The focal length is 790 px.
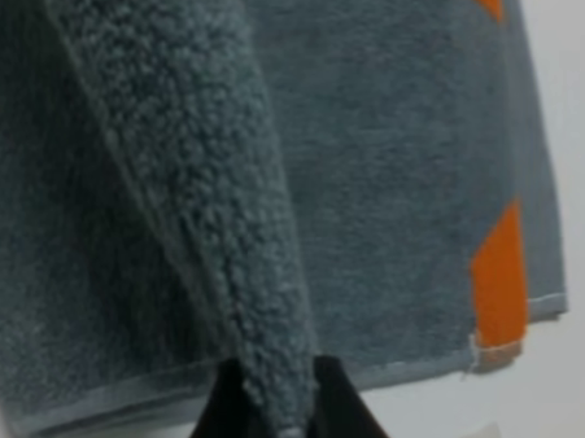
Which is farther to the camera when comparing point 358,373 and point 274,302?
point 358,373

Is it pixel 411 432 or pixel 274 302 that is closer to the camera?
pixel 274 302

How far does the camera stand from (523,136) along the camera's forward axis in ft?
0.891

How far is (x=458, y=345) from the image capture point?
0.255 metres

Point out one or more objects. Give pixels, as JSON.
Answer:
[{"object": "towel", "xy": [184, 139]}]

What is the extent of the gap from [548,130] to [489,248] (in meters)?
0.050

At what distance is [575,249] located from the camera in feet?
0.915

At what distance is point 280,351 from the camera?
10.0 cm

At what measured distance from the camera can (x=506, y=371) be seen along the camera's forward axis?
268 mm

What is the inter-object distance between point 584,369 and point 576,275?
0.106ft

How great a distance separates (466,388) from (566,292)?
4.9 centimetres

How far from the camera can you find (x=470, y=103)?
259 millimetres

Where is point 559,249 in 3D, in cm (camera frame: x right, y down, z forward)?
(9.0, 1.0, 27.5)

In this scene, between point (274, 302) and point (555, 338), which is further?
point (555, 338)

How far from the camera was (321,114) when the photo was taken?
23.9cm

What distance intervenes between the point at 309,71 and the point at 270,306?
14.6cm

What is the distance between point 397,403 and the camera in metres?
0.255

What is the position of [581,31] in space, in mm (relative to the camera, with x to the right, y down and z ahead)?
(100, -65, 284)
